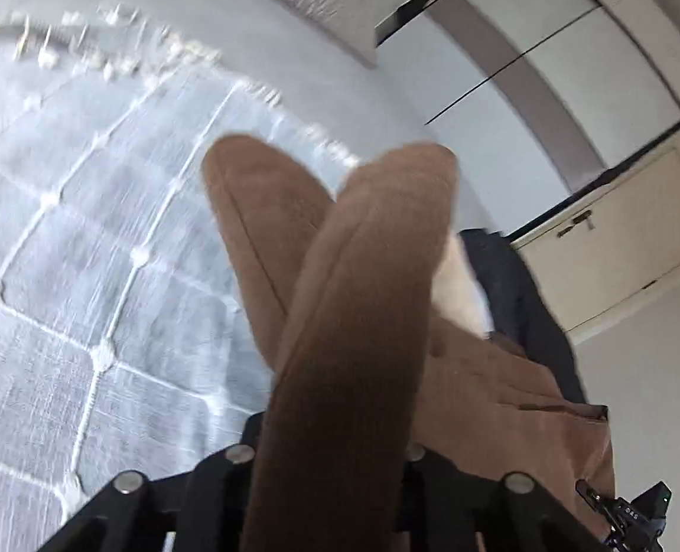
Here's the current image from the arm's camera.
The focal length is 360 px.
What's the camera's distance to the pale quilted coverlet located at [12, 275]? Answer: roughly 0.123 meters
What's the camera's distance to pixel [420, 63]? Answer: roughly 2.077 meters
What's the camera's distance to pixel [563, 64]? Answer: roughly 1.665 meters
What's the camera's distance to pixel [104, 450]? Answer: roughly 0.123 meters
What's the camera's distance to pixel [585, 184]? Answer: roughly 1.803 meters
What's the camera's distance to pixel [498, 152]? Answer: roughly 2.013 meters
